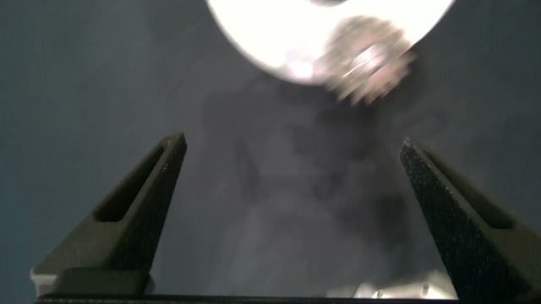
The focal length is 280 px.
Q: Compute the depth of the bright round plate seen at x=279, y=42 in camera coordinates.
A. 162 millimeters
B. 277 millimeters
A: A
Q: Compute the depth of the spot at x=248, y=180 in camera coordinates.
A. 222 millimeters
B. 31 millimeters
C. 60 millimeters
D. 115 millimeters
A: A
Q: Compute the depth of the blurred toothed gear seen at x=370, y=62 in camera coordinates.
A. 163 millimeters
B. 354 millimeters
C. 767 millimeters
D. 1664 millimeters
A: A
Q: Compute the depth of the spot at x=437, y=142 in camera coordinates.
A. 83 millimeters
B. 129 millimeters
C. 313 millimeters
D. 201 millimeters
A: D
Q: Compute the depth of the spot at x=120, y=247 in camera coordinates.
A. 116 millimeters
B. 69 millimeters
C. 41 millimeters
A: B
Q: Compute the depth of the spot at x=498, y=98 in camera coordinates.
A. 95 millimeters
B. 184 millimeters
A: B
